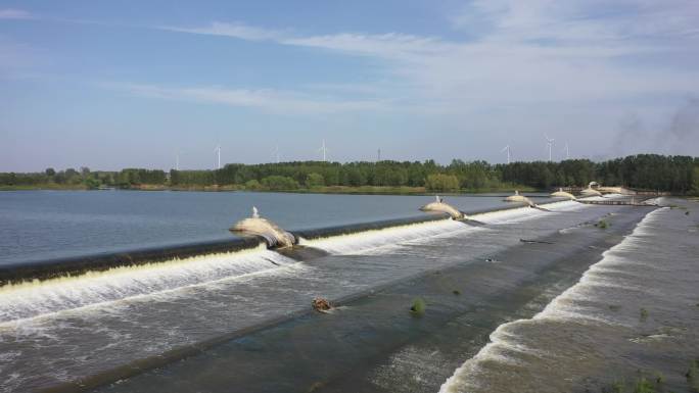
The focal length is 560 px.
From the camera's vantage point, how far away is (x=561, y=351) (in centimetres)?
1384

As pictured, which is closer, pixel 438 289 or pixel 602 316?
pixel 602 316

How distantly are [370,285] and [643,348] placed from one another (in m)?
9.94

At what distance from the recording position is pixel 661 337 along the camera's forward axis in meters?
15.4

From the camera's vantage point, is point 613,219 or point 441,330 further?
point 613,219

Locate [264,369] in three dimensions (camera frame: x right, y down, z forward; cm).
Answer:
(-186, 376, 1223)

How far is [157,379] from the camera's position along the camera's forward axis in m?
11.5

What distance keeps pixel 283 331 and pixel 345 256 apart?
14.2 metres

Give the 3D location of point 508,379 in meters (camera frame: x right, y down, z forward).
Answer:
(3.35, 3.86, 11.84)

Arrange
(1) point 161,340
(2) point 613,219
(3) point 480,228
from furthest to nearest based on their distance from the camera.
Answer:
(2) point 613,219 → (3) point 480,228 → (1) point 161,340

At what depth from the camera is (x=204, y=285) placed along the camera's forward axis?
20.8 metres

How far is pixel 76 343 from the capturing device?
44.4ft

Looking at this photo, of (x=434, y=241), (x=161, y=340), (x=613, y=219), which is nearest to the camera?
(x=161, y=340)

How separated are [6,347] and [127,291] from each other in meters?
5.79

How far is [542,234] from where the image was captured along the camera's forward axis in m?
42.7

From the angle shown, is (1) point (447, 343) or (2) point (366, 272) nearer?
(1) point (447, 343)

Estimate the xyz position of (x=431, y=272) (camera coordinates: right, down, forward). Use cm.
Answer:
(364, 335, 2486)

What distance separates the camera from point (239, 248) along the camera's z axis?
1032 inches

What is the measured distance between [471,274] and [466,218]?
90.2ft

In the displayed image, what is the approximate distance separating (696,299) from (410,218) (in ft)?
80.2

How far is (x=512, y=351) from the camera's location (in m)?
13.7

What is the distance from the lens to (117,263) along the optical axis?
20141 millimetres

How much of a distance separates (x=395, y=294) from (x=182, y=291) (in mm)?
7509
